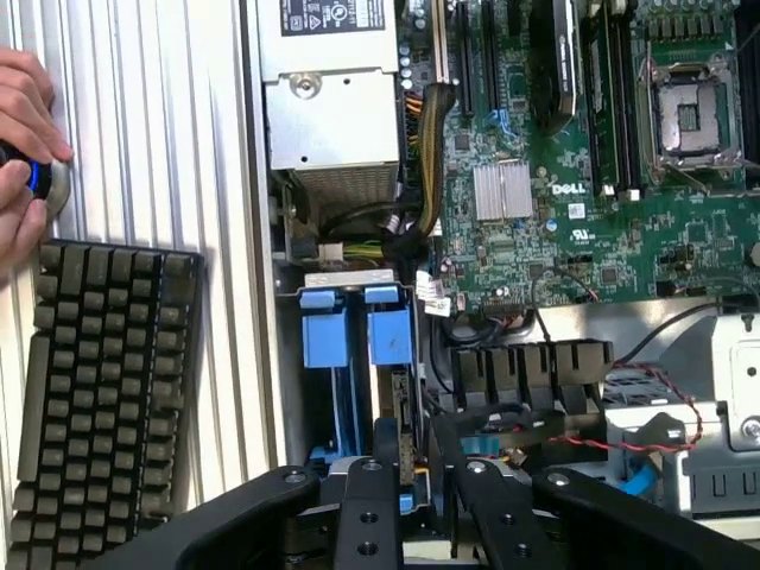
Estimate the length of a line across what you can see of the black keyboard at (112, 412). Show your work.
Real size ≈ 12.1 cm
Edge pixels: (25, 403), (179, 420)
Size in pixels = √((179 - 25)² + (420 - 403)²) = 155 px
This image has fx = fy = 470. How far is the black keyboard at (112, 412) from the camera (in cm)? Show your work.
Distance from the camera = focal length · real size / size in pixels = 470 · 12.1 / 155 = 36.7 cm
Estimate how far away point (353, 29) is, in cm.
22.5
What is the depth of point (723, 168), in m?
0.367
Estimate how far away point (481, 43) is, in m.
0.373
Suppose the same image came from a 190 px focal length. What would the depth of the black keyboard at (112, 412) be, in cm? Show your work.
Distance from the camera = focal length · real size / size in pixels = 190 · 12.1 / 155 = 14.8 cm
